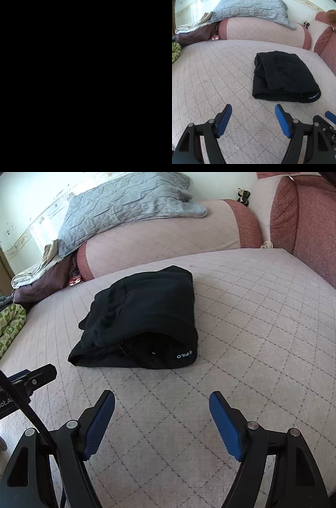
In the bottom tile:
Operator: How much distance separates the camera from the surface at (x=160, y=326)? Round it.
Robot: Somewhere near 6 in.
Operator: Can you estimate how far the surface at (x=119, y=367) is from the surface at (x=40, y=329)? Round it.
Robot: They're about 15 in apart.
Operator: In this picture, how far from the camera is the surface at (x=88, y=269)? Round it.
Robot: Close to 23 in.
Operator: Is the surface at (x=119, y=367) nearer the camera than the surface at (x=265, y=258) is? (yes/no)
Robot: Yes.
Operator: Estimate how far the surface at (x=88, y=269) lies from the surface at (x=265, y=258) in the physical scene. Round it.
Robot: ~26 in
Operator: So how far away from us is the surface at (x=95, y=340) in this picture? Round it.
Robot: Looks like 7 in.
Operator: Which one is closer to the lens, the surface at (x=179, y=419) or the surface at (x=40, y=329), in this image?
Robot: Looks like the surface at (x=179, y=419).
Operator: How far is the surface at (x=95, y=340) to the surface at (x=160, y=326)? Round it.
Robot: About 4 in apart.
